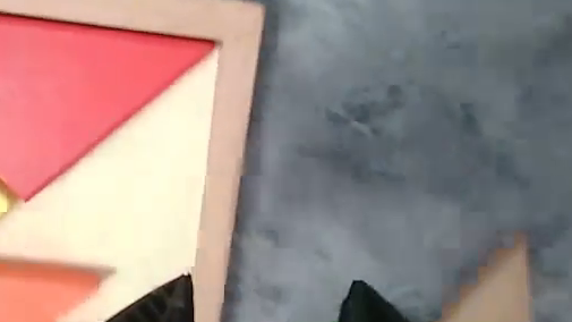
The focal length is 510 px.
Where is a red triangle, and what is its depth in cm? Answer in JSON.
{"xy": [26, 90], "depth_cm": 13.7}
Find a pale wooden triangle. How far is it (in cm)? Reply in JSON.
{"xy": [489, 311], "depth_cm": 16.5}
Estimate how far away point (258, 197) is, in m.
0.16
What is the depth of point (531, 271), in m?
0.17
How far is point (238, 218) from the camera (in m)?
0.16
